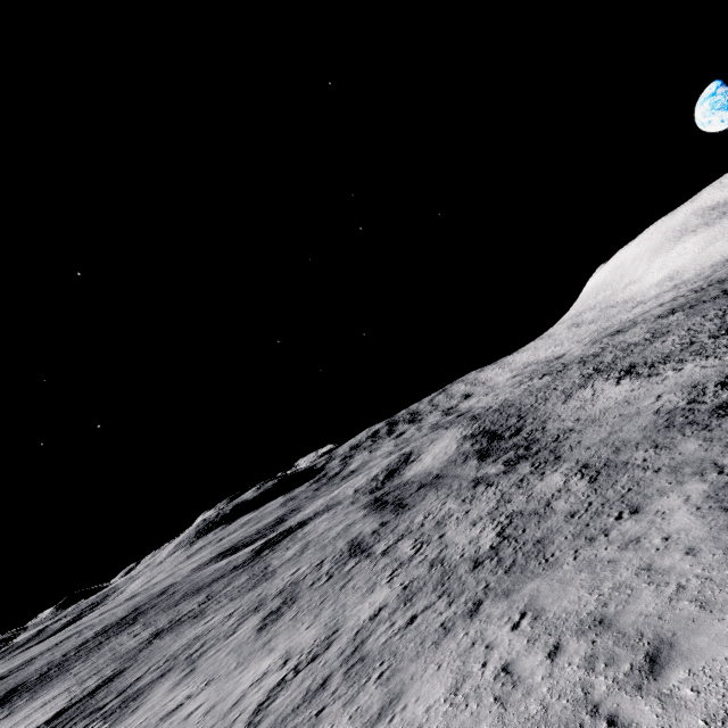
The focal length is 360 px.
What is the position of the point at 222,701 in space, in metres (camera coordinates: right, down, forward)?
(-5.73, 13.65, 14.73)

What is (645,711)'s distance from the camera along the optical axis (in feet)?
15.9

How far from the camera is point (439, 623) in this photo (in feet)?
37.4

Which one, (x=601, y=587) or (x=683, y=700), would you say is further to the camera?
(x=601, y=587)

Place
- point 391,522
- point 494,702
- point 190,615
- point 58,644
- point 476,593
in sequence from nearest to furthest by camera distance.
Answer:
point 494,702
point 476,593
point 391,522
point 190,615
point 58,644

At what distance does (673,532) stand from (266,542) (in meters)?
57.8

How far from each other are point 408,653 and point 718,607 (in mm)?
7711

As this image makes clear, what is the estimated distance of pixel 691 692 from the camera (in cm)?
478

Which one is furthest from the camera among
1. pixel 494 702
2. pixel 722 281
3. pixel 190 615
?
pixel 722 281

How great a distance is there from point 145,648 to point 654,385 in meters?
51.9

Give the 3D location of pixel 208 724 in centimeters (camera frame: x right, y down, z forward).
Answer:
(-566, 1311, 1326)

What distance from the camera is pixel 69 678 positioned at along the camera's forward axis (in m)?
34.4

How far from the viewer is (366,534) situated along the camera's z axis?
106ft

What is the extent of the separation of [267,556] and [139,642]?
577 inches

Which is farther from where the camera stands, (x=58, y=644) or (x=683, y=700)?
(x=58, y=644)

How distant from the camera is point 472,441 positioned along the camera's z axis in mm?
51500

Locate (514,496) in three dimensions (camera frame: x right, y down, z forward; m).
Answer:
(9.26, 8.14, 22.36)

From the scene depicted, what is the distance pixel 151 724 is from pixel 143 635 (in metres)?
26.5

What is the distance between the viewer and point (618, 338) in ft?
234

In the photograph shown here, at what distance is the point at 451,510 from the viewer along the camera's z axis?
2652cm

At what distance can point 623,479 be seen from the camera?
16.6 metres

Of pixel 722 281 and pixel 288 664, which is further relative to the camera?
pixel 722 281

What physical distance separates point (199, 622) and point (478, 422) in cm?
4813
